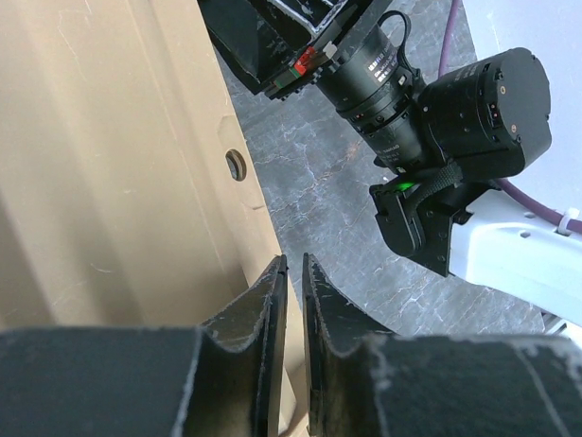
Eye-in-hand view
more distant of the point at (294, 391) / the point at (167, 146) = point at (294, 391)
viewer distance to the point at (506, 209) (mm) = 245
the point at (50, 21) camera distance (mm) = 106
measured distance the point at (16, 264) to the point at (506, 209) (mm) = 264
